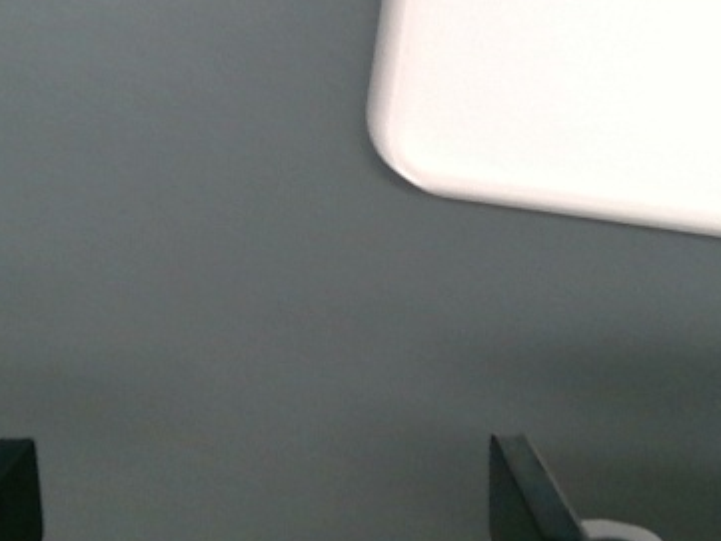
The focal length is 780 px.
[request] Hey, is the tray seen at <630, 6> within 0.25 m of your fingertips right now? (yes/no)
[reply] no
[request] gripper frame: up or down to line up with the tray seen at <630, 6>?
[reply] up
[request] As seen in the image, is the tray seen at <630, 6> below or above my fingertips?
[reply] above
